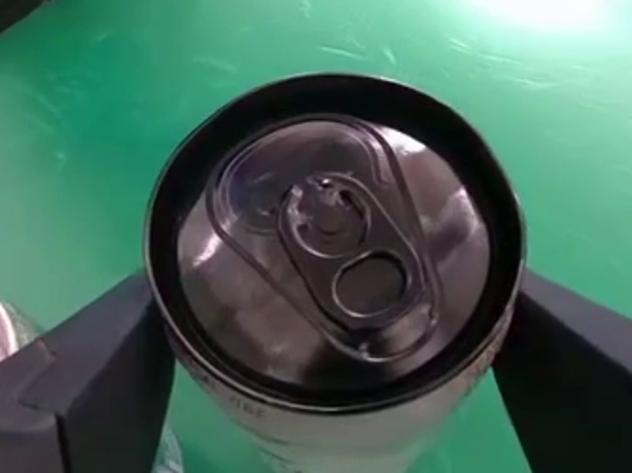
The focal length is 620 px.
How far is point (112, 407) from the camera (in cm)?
7.3
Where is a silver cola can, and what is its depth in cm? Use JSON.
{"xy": [334, 249], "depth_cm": 8.5}
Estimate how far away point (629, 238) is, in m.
0.251
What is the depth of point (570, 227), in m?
0.256
